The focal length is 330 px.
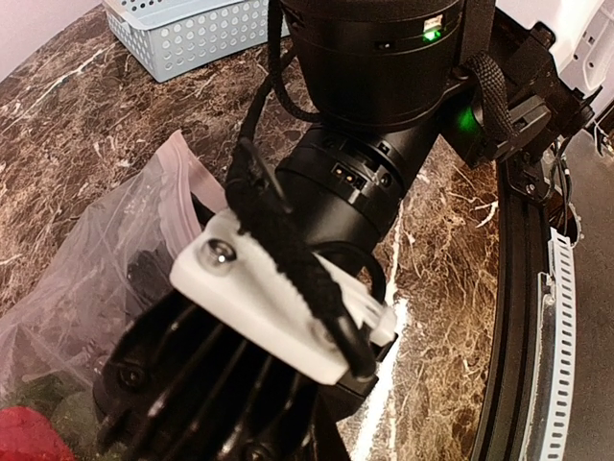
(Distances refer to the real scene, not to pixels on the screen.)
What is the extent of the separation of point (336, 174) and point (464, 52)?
7.2cm

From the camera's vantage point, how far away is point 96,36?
37.6 cm

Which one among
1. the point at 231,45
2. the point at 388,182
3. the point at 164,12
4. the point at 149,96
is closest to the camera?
the point at 388,182

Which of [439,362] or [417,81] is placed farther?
[439,362]

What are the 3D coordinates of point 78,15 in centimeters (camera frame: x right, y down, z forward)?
(-41.0, -40.1, 42.3)

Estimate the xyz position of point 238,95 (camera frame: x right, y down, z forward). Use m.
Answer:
(-0.067, -0.151, 0.340)

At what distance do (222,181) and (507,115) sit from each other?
0.229 m

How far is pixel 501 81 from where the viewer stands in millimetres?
111

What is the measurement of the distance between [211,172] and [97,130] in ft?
0.478

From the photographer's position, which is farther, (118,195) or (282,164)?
(118,195)

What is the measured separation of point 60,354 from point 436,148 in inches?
16.51

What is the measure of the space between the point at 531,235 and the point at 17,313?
0.521 meters

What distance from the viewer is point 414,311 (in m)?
0.254

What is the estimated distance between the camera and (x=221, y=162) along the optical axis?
29.3 centimetres

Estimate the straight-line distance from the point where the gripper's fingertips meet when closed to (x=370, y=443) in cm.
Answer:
15.5

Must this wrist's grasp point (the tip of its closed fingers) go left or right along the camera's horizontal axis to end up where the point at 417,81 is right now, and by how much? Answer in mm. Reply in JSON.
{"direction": "right", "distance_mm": 34}

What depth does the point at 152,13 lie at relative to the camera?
40.3 cm

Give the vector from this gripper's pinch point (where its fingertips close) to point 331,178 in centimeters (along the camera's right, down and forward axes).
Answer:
(1.0, -7.5, 3.5)

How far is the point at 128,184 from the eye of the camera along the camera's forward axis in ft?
0.880

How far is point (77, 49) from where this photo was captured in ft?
1.173

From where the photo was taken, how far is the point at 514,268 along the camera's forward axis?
28.8 cm

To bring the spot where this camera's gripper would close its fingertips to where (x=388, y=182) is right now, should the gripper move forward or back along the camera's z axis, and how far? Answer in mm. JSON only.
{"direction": "forward", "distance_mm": 42}

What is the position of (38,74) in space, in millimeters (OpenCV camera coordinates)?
(-370, -223, 328)

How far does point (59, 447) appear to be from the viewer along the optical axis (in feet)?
0.520

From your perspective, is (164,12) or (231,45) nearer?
(231,45)

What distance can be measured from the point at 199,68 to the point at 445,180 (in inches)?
12.38

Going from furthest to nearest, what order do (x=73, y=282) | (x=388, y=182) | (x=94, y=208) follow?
1. (x=94, y=208)
2. (x=73, y=282)
3. (x=388, y=182)
